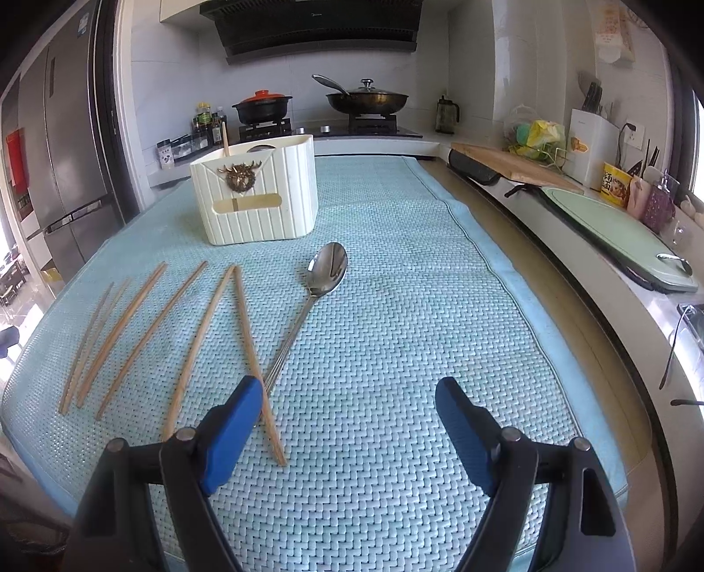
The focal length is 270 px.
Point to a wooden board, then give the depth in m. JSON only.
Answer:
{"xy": [514, 169], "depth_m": 0.393}

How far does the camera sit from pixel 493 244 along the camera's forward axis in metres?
0.332

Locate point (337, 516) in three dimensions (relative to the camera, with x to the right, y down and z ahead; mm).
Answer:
(-6, 118, 117)

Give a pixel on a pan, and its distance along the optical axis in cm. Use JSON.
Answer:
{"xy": [367, 100], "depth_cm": 75.6}

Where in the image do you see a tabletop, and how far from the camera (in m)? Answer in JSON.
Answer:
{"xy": [469, 293], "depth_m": 0.255}

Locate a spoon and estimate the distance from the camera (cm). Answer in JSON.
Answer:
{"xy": [328, 269], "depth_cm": 26.4}

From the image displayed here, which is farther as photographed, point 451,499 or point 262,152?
point 262,152

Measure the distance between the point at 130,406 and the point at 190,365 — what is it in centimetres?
7.0

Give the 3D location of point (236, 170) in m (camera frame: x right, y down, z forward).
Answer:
(-0.134, -0.160, 0.275)

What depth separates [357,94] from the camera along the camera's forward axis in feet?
2.411

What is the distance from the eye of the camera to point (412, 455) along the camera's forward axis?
0.474 feet

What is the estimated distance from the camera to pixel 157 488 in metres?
0.116

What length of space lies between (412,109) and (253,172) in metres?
1.203

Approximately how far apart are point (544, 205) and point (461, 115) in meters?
0.952

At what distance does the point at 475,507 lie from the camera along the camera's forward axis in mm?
113

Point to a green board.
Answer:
(616, 228)

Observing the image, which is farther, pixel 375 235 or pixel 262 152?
pixel 375 235

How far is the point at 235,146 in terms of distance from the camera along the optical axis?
35.8 cm

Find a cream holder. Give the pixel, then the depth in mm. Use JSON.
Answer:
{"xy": [259, 198], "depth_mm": 307}

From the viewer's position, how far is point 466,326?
0.735 feet

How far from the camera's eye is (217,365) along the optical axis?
199 mm

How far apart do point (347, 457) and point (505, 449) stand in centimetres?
10.9

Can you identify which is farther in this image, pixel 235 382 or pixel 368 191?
pixel 368 191
